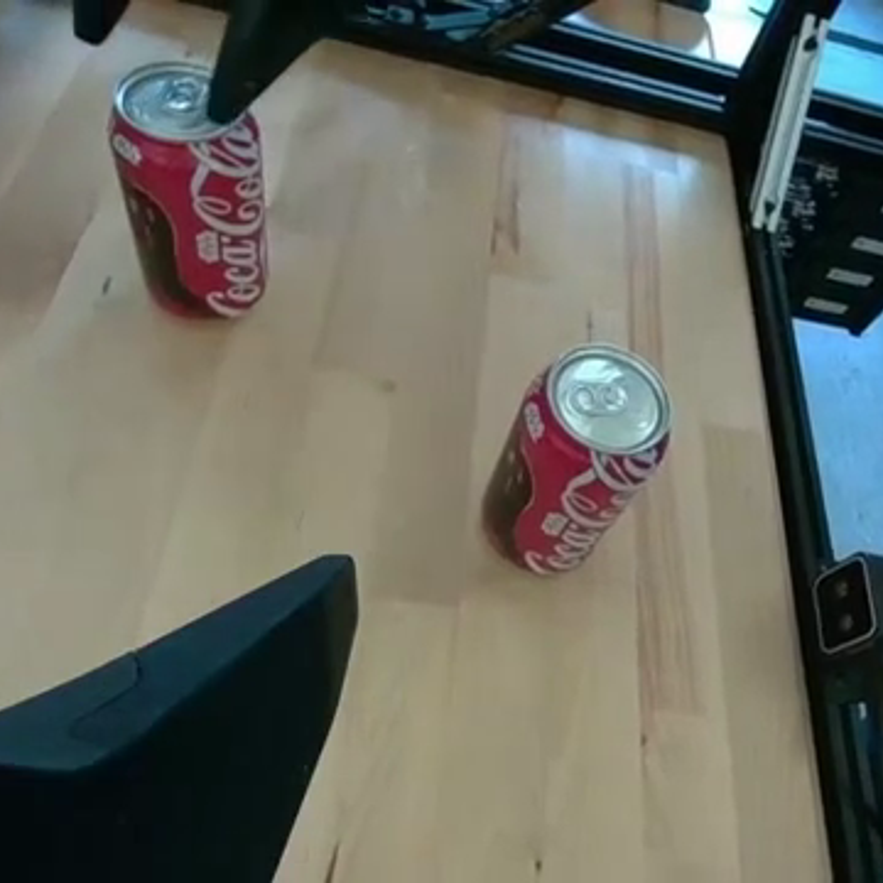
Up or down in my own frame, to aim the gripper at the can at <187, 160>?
Up.

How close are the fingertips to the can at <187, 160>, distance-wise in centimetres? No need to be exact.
33 centimetres.

